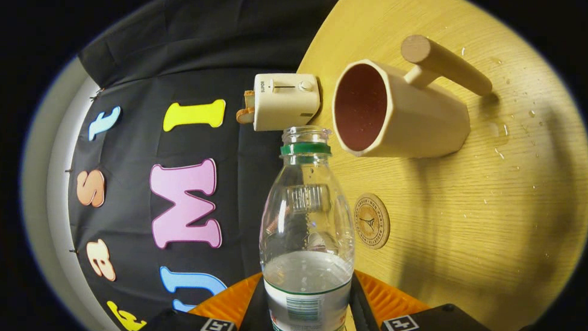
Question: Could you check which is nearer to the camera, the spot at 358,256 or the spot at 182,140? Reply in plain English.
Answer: When the spot at 358,256 and the spot at 182,140 are compared by distance to the camera, the closer is the spot at 358,256.

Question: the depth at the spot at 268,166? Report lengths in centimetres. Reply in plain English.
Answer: The camera sees the spot at 268,166 at a depth of 71.2 cm.

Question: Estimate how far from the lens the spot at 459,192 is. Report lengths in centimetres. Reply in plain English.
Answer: Along the camera's viewing axis, the spot at 459,192 is 13.4 cm out.

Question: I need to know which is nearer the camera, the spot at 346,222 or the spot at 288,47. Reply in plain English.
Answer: Measured from the camera, the closer of the spot at 346,222 and the spot at 288,47 is the spot at 346,222.

